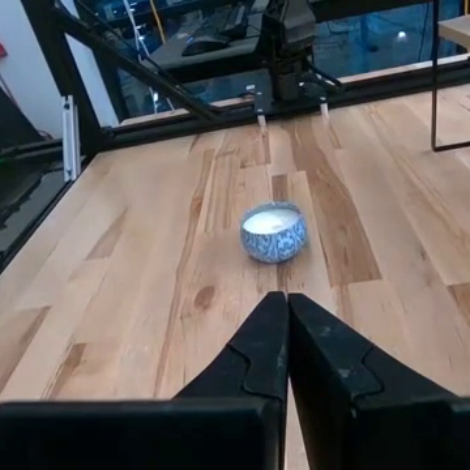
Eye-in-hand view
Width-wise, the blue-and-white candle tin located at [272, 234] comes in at 2.4 in.
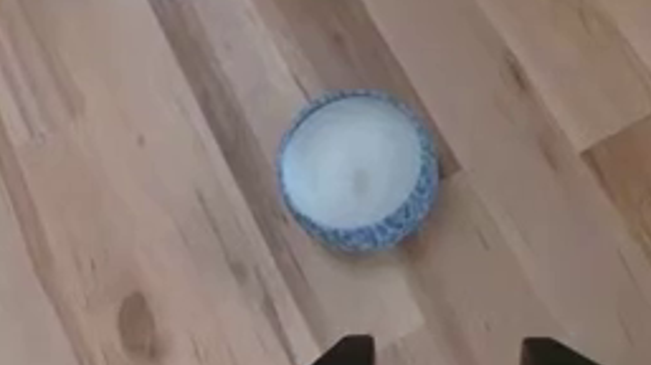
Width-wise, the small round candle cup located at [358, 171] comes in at 2.5 in.
